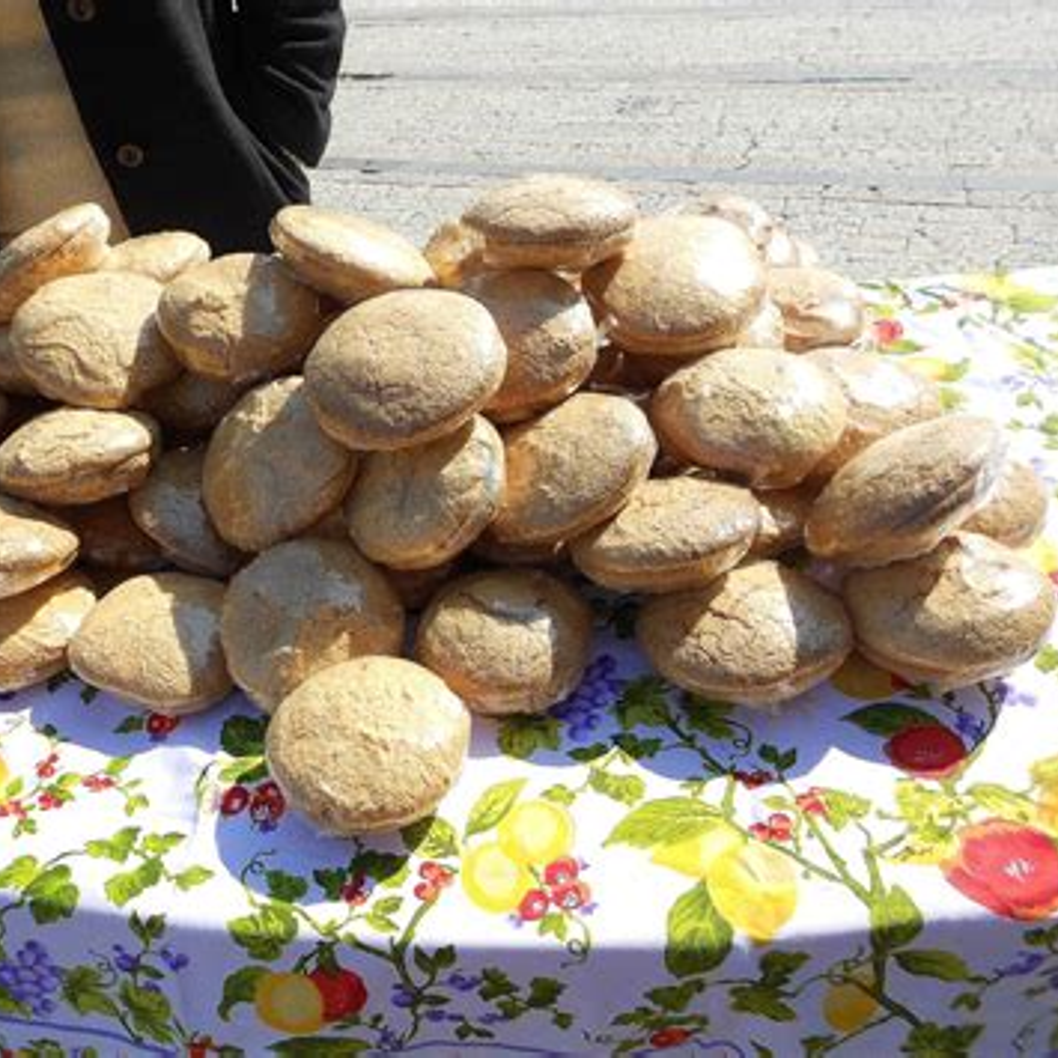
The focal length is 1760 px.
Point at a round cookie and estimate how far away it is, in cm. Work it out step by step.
Pixel: (746, 636)
Edge pixels: (639, 639), (850, 630)
Size in the image = sqrt((850 - 639)^2 + (639 - 630)^2) = 211 px
True size: about 13.5 cm
Distance = focal length * true size / size in the image = 1760 * 13.5 / 211 = 112.6 cm
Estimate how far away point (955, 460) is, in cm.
107.4
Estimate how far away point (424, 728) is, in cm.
107.6
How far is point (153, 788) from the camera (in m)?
1.139
